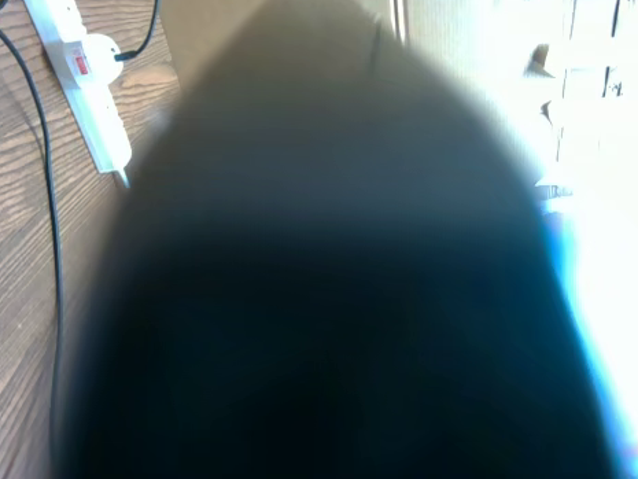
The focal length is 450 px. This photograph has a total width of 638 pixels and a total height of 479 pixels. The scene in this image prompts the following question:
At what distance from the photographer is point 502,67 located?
880 mm

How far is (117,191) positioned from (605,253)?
3.602 ft

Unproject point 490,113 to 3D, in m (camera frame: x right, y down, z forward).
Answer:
(0.354, -0.261, 0.925)

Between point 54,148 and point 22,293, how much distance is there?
0.521ft

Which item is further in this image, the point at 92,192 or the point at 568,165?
the point at 568,165

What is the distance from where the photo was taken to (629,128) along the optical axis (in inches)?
37.12

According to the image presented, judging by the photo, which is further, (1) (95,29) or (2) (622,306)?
(2) (622,306)

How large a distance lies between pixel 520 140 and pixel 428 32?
1.005ft

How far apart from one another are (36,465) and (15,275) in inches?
6.45

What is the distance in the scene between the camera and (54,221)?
441mm

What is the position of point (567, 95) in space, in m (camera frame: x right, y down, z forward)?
(0.504, -0.292, 0.907)

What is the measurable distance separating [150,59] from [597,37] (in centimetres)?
82.8

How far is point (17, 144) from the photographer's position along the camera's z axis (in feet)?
1.323

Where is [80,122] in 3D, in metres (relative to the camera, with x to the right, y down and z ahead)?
(-0.274, -0.134, 0.504)

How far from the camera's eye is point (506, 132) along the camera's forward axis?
94.7 cm

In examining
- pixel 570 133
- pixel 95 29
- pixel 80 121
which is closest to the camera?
pixel 80 121

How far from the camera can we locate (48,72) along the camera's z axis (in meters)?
0.463

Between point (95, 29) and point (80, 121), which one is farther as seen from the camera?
point (95, 29)

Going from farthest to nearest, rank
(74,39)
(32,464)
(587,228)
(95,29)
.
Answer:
(587,228) > (95,29) > (74,39) > (32,464)

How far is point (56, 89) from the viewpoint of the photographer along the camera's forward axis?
18.59 inches

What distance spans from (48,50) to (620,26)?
0.957m

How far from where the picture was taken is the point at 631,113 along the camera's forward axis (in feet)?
3.038

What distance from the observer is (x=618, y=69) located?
0.881 metres
